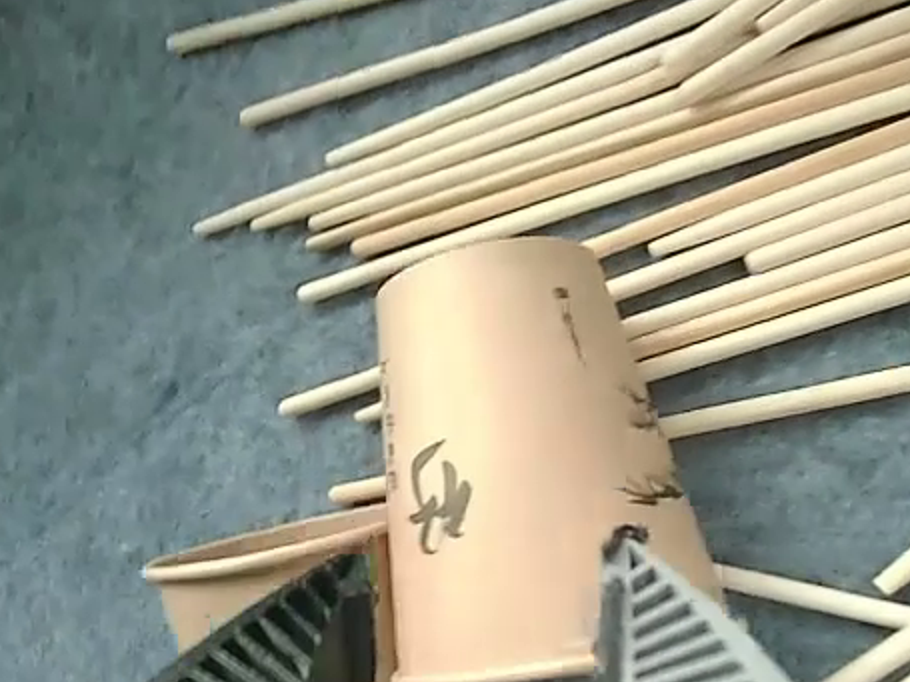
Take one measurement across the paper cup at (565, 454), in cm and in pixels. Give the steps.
Real size ≈ 5.8 cm
Edges: (386, 479), (666, 440)
Size in pixels = √((666 - 386)² + (479 - 440)²) = 283 px
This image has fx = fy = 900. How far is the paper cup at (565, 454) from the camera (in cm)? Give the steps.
Depth = focal length · real size / size in pixels = 900 · 5.8 / 283 = 18.4 cm
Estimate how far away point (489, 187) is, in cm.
24.4
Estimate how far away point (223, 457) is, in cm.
29.3
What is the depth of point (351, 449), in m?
0.269
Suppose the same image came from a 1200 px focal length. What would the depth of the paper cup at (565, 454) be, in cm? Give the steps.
Depth = focal length · real size / size in pixels = 1200 · 5.8 / 283 = 24.6 cm
